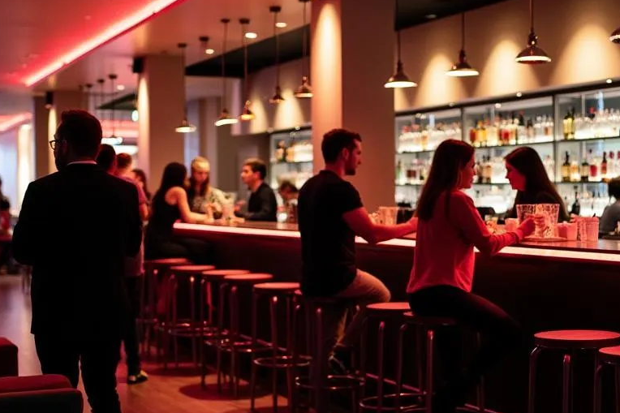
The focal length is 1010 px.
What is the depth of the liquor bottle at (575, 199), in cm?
898.4
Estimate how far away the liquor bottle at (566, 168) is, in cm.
900.0
